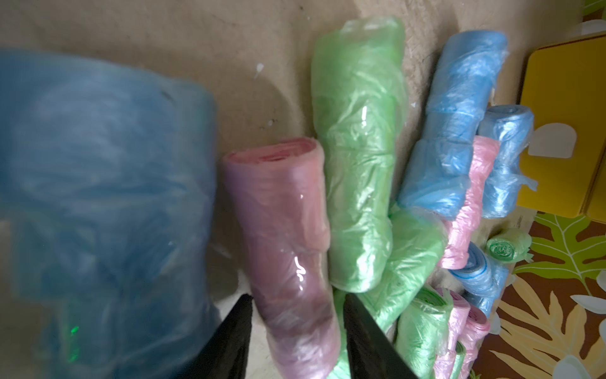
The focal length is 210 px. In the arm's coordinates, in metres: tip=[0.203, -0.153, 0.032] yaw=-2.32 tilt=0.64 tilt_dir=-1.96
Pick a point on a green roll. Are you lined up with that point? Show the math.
Green roll: at (357, 147)
Where the gripper would land, going straight down: (300, 306)
Error right in the image ≈ 0.024 m
Error up in the image ≈ 0.065 m
Image right, in the arm's axes = (cos(yaw), sin(yaw)) = (cos(-2.32), sin(-2.32)) = (-0.681, -0.732)
Image up, in the arm's axes = (-sin(yaw), cos(yaw)) = (0.732, -0.681)
Move = error right · image right + error up · image up = 0.024 · (-0.681, -0.732) + 0.065 · (0.732, -0.681) = (0.031, -0.062) m
New position = tip + move = (0.203, -0.153) + (0.031, -0.062) = (0.234, -0.215) m
Length of the move = √(0.031² + (-0.062)²) = 0.069 m
Lined up (within 0.02 m)? 0.069 ≥ 0.02, so no
